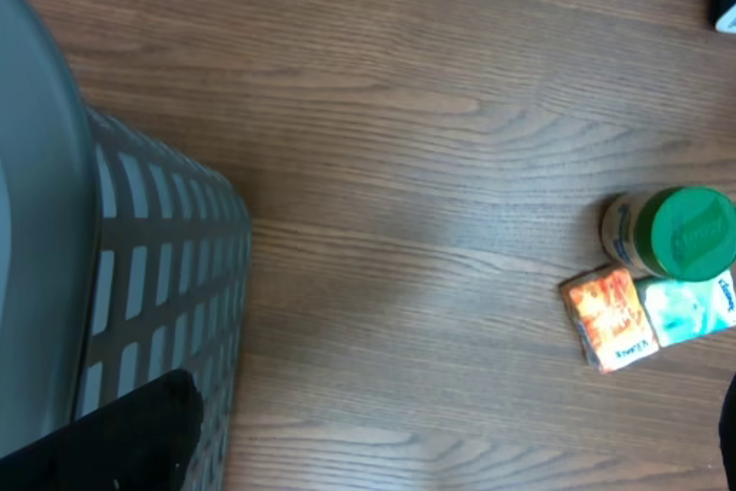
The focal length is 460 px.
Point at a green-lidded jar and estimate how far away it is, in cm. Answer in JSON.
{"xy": [672, 228], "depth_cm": 30.9}
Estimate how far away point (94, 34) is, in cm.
36.2
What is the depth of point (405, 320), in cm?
38.7
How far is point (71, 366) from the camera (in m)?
0.107
